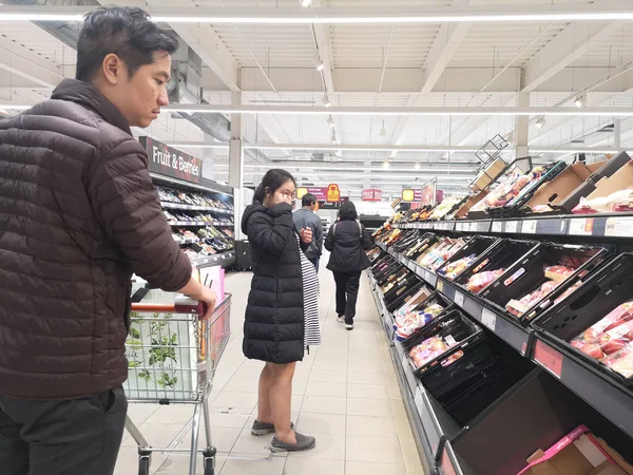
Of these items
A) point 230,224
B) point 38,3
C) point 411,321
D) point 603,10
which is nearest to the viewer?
point 411,321

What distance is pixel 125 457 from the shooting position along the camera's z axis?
91.0 inches

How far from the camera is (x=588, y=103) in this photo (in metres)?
11.9

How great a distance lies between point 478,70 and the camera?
34.4 feet

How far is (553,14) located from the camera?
15.9 ft

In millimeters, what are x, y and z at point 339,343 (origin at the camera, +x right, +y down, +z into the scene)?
(251, 1171, 4805)

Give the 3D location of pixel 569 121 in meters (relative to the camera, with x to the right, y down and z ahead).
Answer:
(8.25, -3.77, 14.20)

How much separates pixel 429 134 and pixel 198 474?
16201 mm

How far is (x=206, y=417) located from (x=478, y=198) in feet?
9.31

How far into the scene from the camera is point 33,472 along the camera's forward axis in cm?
90

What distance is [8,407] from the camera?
897 millimetres

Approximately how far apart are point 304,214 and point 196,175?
12.0 ft

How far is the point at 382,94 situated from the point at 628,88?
5.67m

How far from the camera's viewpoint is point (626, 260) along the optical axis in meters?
1.47

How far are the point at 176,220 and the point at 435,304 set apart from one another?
5991mm

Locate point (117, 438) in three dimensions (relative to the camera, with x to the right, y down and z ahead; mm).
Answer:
(-454, 459, 993)

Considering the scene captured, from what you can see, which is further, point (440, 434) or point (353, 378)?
point (353, 378)

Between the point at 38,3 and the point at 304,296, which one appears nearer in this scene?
the point at 304,296

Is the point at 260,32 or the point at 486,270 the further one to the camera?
the point at 260,32

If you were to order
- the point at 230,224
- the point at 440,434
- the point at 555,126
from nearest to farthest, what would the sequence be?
the point at 440,434 → the point at 230,224 → the point at 555,126

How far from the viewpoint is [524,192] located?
227cm

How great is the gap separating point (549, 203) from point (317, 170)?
20.0 meters

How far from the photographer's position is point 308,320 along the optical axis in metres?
2.68
